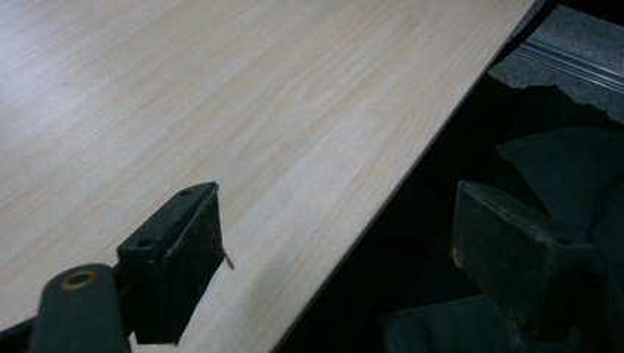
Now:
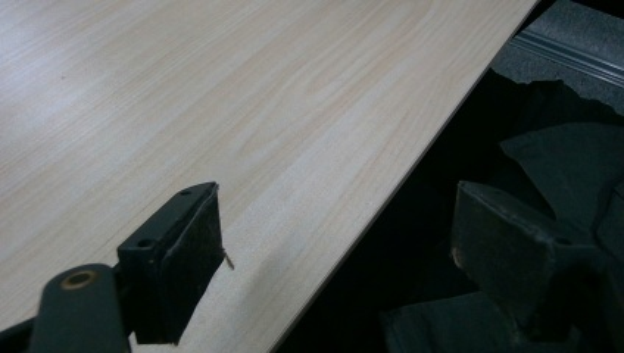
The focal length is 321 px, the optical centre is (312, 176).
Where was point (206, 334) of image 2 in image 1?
[206, 337]
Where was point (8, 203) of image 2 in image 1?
[9, 208]
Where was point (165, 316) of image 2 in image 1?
on the gripper
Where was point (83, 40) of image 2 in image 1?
[83, 47]
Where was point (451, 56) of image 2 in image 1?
[446, 62]
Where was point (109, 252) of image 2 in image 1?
[110, 256]
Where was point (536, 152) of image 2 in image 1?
[531, 156]
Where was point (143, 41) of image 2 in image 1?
[143, 48]
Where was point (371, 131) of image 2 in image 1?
[368, 136]
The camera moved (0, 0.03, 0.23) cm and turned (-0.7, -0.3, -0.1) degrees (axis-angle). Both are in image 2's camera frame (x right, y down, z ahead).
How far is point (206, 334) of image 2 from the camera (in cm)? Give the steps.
Match in image 1: (206, 337)
Lens distortion: small
Corrected for the turn = (206, 337) rotated by (0.7, 0.3, 0.1) degrees = (208, 332)
Parallax in x = 208 - 206 = 2 px, too small to triangulate
Depth by eye ≈ 11.7 cm
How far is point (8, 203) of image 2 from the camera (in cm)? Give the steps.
Match in image 1: (9, 208)
Lens distortion: small
Corrected for the turn = (9, 208) rotated by (0.7, 0.3, 0.1) degrees = (12, 203)
Parallax in x = 12 - 8 = 4 px, too small to triangulate
Depth by eye ≈ 14.4 cm
